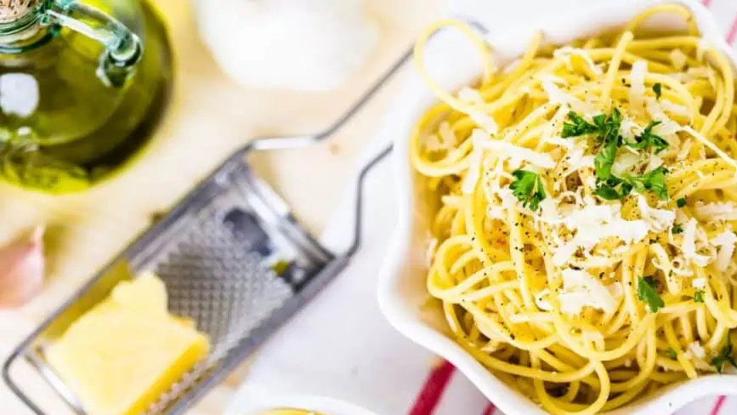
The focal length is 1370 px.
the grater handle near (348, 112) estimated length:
10.0 cm
